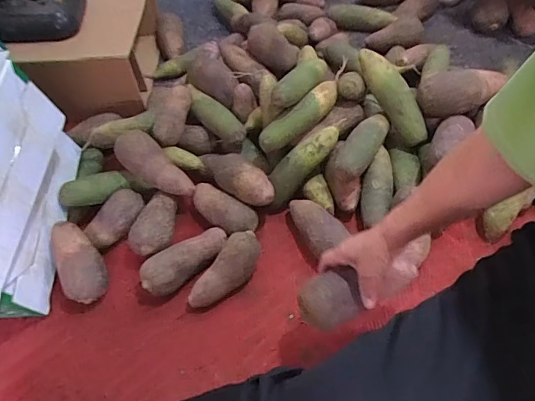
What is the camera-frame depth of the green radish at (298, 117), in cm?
81.8
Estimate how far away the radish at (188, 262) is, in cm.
75.1
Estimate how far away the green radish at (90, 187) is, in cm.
82.1
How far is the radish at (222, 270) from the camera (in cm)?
73.6
